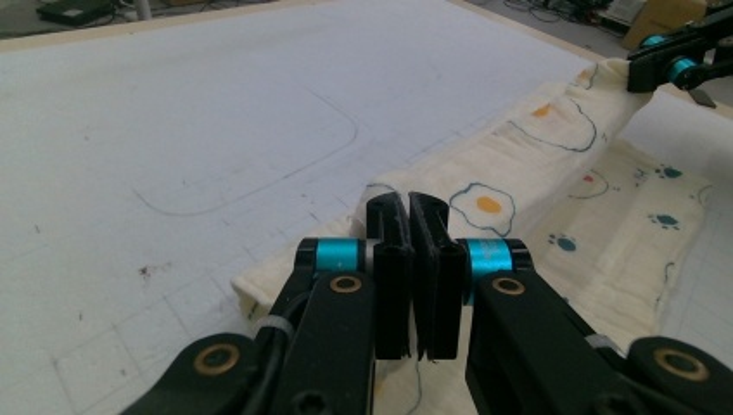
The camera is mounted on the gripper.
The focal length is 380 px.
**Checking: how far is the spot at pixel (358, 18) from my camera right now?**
It's about 42.4cm away.

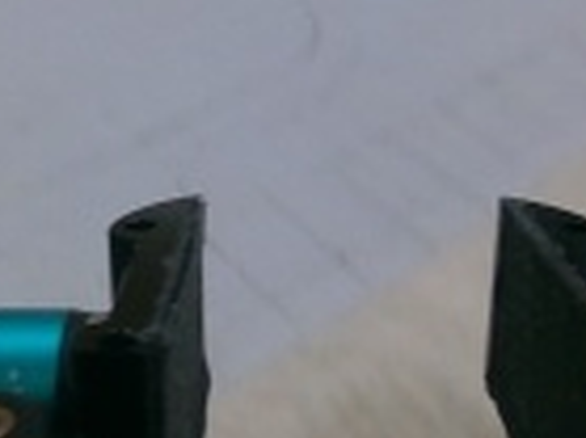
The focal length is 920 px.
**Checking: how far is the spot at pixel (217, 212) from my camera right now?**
It's about 20.4cm away.

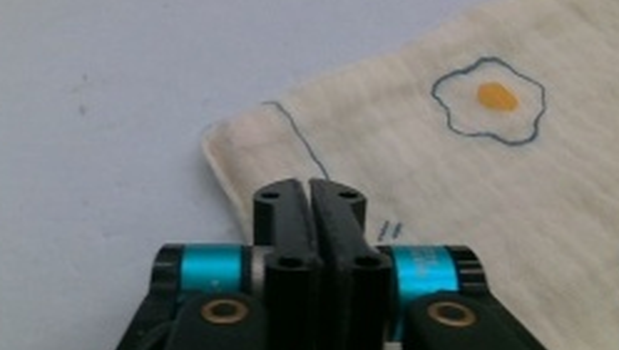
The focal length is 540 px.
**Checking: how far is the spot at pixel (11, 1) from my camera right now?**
It's about 16.1cm away.

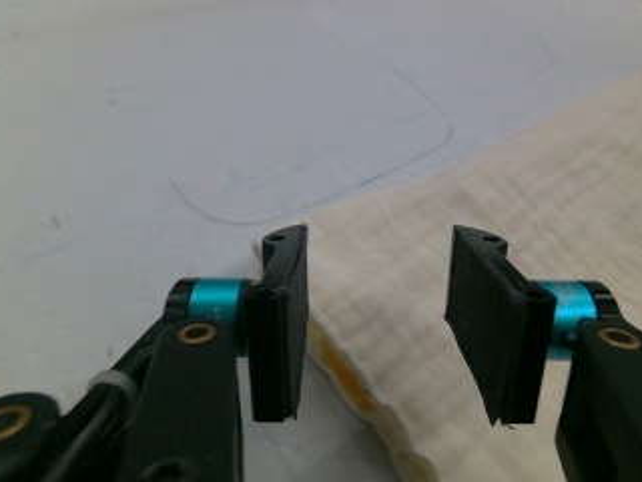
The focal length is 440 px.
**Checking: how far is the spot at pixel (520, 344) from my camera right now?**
It's about 6.9cm away.

